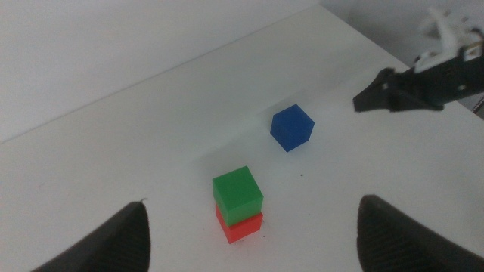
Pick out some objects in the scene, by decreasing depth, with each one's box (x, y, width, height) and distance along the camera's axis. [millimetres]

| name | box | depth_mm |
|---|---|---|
| blue cube | [271, 104, 44, 48] | 553 |
| red cube | [216, 204, 47, 40] | 462 |
| green cube | [213, 166, 50, 60] | 416 |

